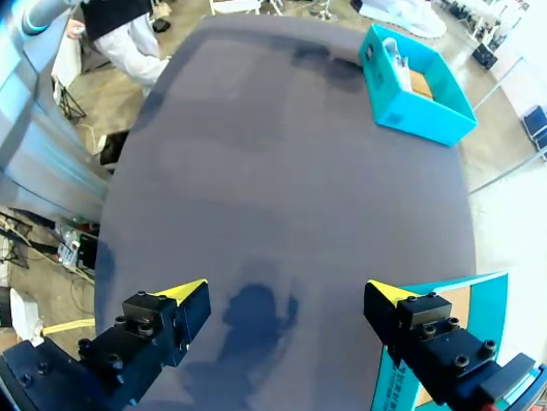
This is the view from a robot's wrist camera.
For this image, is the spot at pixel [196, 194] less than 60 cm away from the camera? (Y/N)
Y
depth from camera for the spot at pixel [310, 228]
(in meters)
0.415 m
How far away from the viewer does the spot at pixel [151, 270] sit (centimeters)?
37.2 cm
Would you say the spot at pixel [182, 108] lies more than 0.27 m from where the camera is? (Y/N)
Y
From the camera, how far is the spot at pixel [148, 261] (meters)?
0.377 m
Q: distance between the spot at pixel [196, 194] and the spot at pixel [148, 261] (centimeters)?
17.2 cm
